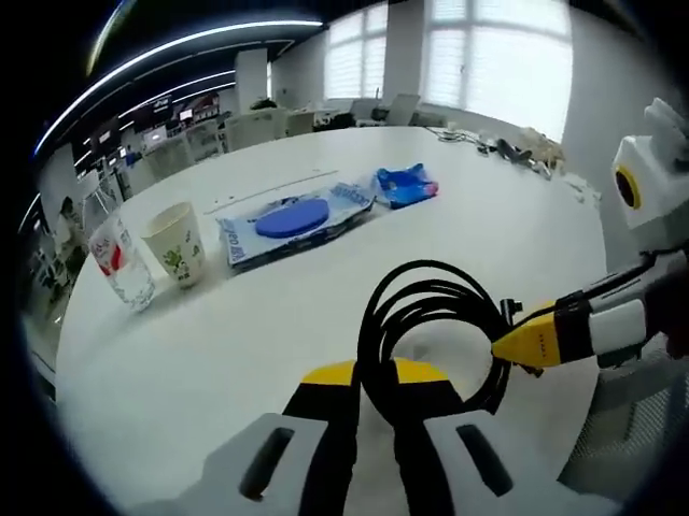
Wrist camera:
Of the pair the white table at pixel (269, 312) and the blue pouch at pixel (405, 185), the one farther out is the blue pouch.
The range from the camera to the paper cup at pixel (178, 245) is 17.5 centimeters.
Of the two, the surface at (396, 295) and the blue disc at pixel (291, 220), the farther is the blue disc at pixel (291, 220).
